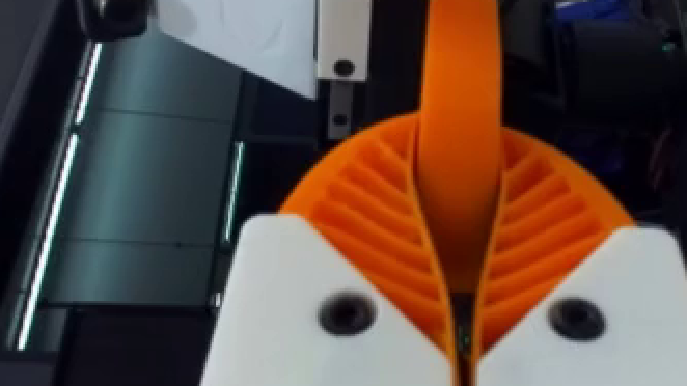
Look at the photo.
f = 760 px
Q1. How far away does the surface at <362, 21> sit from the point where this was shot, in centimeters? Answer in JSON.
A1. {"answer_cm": 27.1}

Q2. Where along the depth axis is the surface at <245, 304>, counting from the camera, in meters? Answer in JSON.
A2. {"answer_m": 0.120}

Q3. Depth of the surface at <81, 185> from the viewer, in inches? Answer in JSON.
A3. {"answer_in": 155.5}

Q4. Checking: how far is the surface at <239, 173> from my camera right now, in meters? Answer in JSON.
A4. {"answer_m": 4.052}

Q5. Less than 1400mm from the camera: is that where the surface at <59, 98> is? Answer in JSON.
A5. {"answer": false}

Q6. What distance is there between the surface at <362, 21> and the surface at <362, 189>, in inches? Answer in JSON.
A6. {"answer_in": 5.7}

